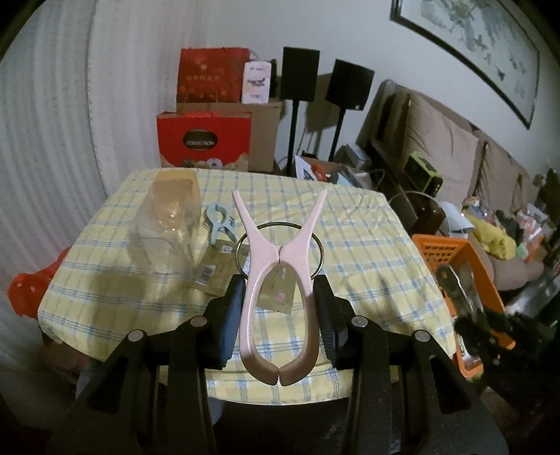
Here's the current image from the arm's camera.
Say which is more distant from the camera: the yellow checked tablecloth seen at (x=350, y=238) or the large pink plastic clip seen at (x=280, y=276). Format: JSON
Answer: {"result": "yellow checked tablecloth"}
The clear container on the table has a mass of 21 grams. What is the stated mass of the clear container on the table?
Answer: 21 grams
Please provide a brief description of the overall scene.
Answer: The photo shows an indoor room with a table covered by a checked cloth, on which several small items rest, including a clear container. Dark gripper fingers are in the foreground, with a plastic clip-like object between them. Boxes and two dark panels on stands are at the back, and a sofa with assorted belongings is on the right.
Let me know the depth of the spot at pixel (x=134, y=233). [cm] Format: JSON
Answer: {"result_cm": 19.0}
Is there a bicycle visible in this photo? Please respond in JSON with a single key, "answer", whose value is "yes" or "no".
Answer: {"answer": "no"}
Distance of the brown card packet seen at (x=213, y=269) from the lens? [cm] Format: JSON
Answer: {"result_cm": 25.5}
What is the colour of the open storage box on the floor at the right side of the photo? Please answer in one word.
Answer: Orange
